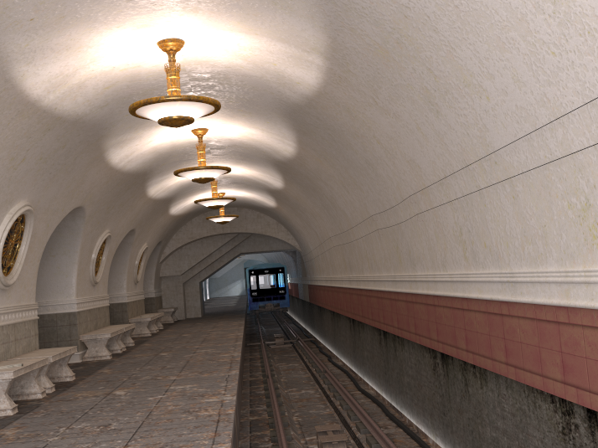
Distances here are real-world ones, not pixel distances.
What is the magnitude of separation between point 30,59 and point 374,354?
30.2 feet

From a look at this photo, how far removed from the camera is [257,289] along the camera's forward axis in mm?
39195

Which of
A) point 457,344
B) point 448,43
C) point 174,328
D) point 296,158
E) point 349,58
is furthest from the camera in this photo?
point 174,328

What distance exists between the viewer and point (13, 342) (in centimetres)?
1049

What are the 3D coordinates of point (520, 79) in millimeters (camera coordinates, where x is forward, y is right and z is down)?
(4899, 1460, -950)

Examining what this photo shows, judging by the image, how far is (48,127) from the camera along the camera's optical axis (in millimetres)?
9154

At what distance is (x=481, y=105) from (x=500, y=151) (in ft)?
1.28

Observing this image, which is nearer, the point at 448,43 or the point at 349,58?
the point at 448,43

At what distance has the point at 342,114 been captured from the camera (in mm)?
9135

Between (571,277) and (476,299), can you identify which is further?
(476,299)

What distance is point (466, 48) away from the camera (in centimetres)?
528

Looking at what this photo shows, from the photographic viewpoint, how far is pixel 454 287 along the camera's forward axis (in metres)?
8.00

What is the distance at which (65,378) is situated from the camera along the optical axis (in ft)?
37.3

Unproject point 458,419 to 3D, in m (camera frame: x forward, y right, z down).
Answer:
(8.70, 1.85, 2.28)

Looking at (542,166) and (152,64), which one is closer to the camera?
(542,166)

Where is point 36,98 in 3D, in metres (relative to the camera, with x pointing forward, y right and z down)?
(8.15, -2.90, -1.39)

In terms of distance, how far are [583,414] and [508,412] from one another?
163 centimetres

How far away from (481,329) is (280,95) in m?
4.32

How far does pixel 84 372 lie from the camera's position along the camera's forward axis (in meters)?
12.5

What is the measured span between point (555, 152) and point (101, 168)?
9.15m

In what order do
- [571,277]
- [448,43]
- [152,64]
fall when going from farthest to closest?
[152,64] > [448,43] > [571,277]

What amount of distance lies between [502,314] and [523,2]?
3136 mm

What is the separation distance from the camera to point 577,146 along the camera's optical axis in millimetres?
4592
